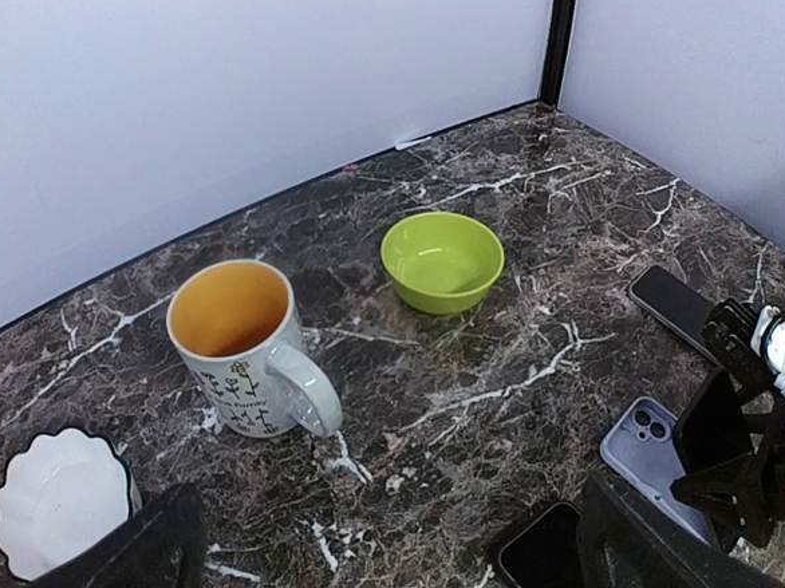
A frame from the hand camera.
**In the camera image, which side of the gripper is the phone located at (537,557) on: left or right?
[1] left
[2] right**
[2] right

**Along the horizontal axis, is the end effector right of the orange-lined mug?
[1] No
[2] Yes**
[2] Yes

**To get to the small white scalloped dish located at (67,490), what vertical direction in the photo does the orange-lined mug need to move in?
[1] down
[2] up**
[1] down

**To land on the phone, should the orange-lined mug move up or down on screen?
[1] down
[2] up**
[1] down

